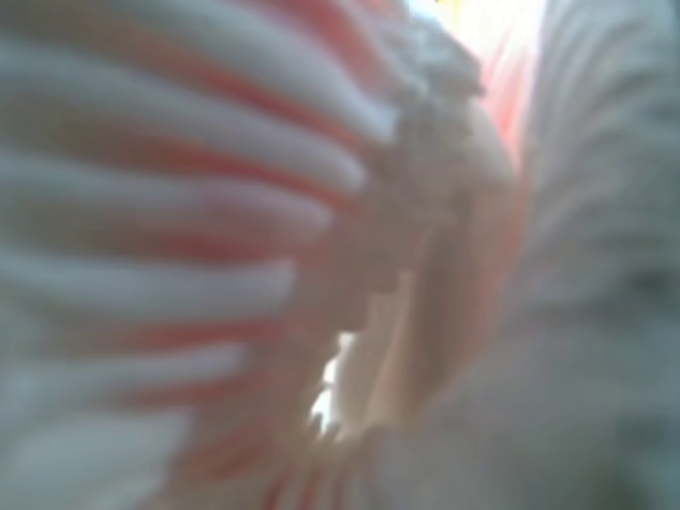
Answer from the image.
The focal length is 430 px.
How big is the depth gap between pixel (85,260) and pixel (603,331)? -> About 1.7in further away.
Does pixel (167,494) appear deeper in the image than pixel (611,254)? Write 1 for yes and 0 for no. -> 1
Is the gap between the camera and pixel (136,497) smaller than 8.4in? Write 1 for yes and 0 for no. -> 1
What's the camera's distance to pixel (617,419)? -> Maybe 3.0in.
